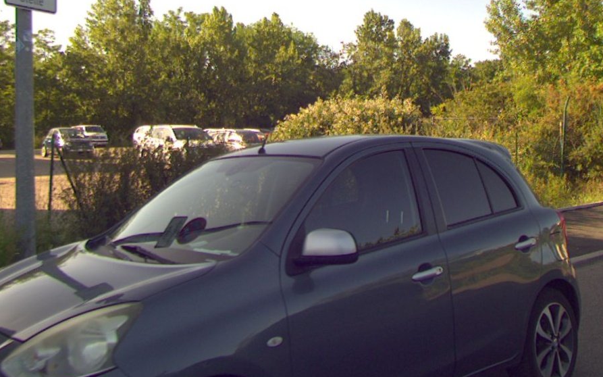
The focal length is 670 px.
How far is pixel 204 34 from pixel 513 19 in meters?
48.9

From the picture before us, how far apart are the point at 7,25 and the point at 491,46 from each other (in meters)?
51.2

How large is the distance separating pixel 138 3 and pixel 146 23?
4.10m

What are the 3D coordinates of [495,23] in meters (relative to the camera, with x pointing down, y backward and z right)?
(-8.74, -36.50, 10.63)

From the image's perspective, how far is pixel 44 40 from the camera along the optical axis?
69.7 metres

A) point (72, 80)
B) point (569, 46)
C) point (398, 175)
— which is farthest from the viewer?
point (72, 80)

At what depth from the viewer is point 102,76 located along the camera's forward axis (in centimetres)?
6969

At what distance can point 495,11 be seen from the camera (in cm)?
3541

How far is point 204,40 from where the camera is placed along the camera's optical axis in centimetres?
7813

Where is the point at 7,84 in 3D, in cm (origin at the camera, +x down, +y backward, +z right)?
(-1009, -6633, -2985)

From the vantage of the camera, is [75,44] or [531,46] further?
[75,44]

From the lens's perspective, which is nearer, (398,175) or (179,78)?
(398,175)

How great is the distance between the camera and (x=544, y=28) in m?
35.3

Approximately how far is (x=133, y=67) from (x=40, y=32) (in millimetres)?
10727

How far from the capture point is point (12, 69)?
220 ft

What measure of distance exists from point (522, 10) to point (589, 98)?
2120 centimetres

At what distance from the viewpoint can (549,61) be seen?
37867mm

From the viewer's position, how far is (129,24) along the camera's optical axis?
70.9m

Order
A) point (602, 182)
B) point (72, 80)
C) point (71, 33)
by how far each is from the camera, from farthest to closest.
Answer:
point (71, 33)
point (72, 80)
point (602, 182)

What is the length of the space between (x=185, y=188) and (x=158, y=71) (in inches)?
2984

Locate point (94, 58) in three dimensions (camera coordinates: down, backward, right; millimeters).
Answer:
(-13256, -69286, -21946)

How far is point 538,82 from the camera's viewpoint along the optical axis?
95.3ft
